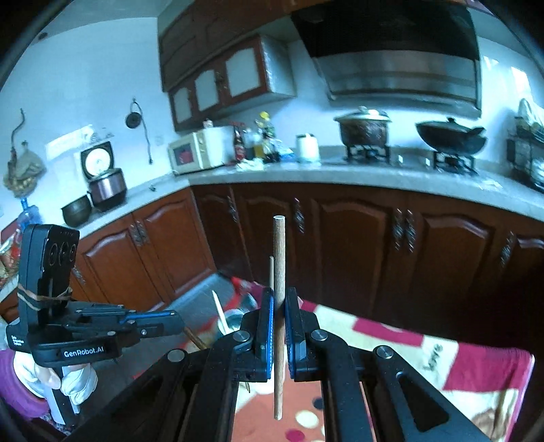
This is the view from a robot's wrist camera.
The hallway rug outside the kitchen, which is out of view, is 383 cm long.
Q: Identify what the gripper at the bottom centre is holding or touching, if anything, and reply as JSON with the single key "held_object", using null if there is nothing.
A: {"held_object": "thin wooden stick"}
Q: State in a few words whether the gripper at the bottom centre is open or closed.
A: Closed, or nearly so
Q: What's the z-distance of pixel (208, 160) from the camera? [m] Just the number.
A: 1.316
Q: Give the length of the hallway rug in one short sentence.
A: The hallway rug is 383 cm long.
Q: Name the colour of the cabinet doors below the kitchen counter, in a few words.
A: Dark reddish brown
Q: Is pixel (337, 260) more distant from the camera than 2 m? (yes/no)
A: No.
